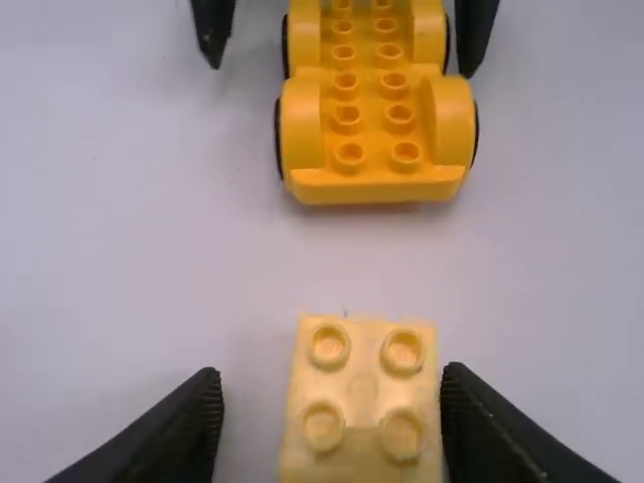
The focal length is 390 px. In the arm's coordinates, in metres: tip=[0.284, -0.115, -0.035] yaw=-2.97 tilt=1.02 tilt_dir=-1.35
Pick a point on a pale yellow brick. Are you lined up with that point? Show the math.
Pale yellow brick: at (362, 386)
Where the gripper would land, going straight down: (332, 387)
Gap right in the image ≈ 0.007 m
Gap up in the image ≈ -0.002 m
Image right, in the arm's axes = (cos(yaw), sin(yaw)) = (cos(-2.97), sin(-2.97)) = (-0.985, -0.171)
Image up, in the arm's axes = (-sin(yaw), cos(yaw)) = (0.171, -0.985)
Move = gap right × image right + gap up × image up = 0.007 × (-0.985, -0.171) + (-0.002) × (0.171, -0.985) = (-0.007, 0.001) m
Goal = tip + move = (0.284, -0.115) + (-0.007, 0.001) = (0.277, -0.114) m
Distance to move = √((-0.007)² + 0.001²) = 0.007 m
Lined up (within 0.02 m)? 0.007 < 0.02, so yes
